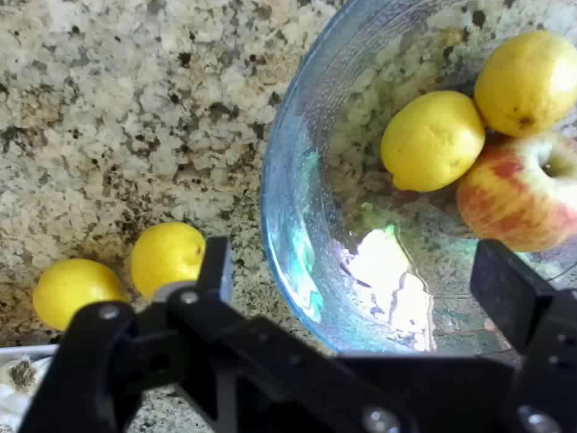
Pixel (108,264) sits 377 millimetres from the camera.
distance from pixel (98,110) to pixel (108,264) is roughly 132 millimetres
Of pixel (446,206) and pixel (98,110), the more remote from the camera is pixel (446,206).
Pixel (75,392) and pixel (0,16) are 300 millimetres apart.
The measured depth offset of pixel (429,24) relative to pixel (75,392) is 221 millimetres.
